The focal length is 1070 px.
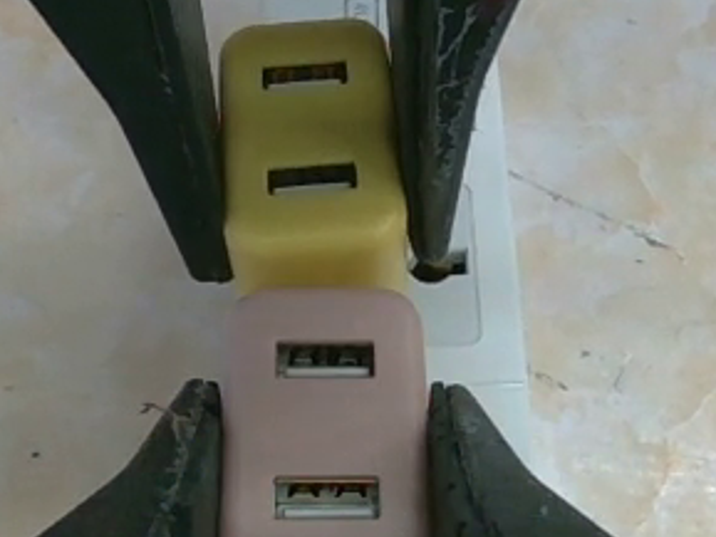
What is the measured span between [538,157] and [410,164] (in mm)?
103

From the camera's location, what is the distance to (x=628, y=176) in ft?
0.78

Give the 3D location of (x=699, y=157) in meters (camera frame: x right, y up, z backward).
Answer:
(0.075, 0.025, -0.238)

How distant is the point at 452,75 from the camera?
0.13 m

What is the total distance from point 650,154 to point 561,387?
61 millimetres

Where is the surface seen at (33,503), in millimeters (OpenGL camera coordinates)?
(-64, -46, -209)

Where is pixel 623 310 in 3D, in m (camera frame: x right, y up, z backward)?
(0.054, -0.009, -0.221)

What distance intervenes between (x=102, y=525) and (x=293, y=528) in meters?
0.03

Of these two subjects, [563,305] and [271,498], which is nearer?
[271,498]

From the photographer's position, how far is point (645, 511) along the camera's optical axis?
0.656 feet

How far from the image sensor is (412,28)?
0.13 meters

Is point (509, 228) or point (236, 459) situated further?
point (509, 228)

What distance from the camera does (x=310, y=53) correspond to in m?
0.16

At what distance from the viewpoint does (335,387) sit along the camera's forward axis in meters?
0.13

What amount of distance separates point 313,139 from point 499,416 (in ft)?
0.27

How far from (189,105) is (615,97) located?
146 mm

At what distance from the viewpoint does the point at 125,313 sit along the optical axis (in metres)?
0.23

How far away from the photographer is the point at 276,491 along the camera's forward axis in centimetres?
12.5

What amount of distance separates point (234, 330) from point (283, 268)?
1.3 centimetres

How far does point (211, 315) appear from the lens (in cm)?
22.7
